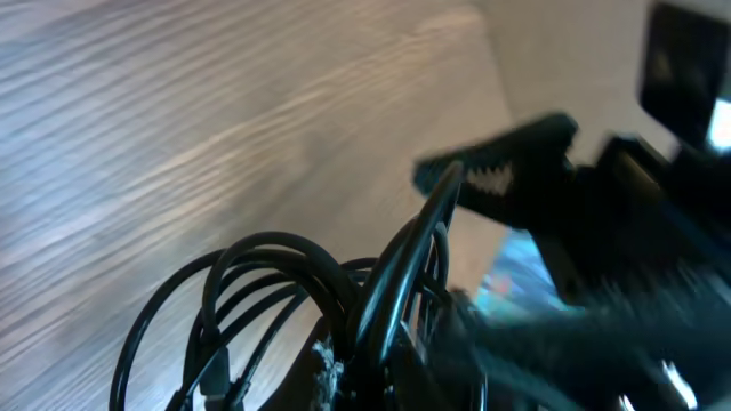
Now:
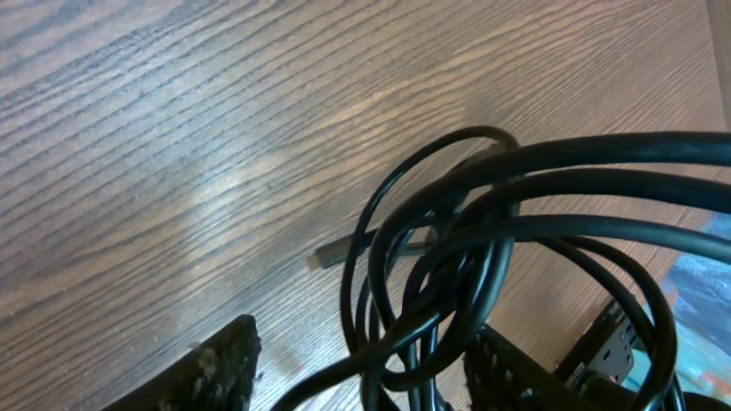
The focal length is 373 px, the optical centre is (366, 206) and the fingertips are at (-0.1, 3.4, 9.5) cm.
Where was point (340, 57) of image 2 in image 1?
[171, 106]
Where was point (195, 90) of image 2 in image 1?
out of view
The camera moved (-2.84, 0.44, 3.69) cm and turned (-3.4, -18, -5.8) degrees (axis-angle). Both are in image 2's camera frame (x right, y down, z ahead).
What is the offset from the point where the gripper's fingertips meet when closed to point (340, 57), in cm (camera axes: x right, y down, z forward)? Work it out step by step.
Match in image 1: (171, 106)
Lens distortion: small, but there's too little parallax to triangulate reliably
Depth by eye ≈ 27.8 cm
Right of the camera = (x − centre x) × depth ÷ focal length = (340 − 366) × 27.8 ÷ 373 = -1.9 cm
Down from the camera = (y − centre y) × depth ÷ focal length = (57 − 206) × 27.8 ÷ 373 = -11.1 cm
Offset = (right, down, depth) − fingertips = (-1.9, -11.1, 27.8) − (-0.1, 3.4, 9.5) = (-1.8, -14.5, 18.3) cm
Between the fingers? no
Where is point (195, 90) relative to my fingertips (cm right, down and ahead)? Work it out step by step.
Match in image 1: out of view, so can't triangulate
Depth by eye ≈ 23.2 cm
Right of the camera = (x − centre x) × depth ÷ focal length = (195 − 366) × 23.2 ÷ 373 = -10.6 cm
Down from the camera = (y − centre y) × depth ÷ focal length = (90 − 206) × 23.2 ÷ 373 = -7.2 cm
Offset = (right, down, depth) − fingertips = (-10.6, -7.2, 23.2) − (-0.1, 3.4, 9.5) = (-10.5, -10.6, 13.7) cm
Between the fingers? no
